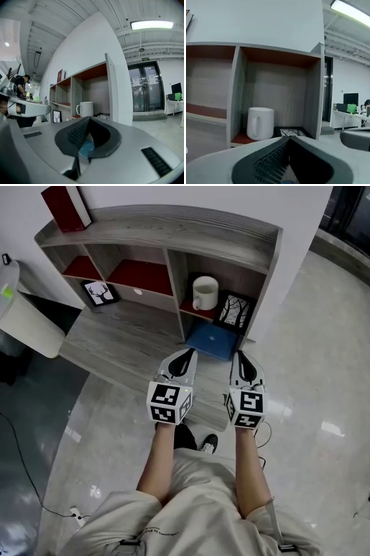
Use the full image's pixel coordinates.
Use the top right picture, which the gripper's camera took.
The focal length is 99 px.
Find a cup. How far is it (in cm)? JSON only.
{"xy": [260, 122], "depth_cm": 26.6}
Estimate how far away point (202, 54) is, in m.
0.294
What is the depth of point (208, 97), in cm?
33.0
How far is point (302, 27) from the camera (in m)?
0.431
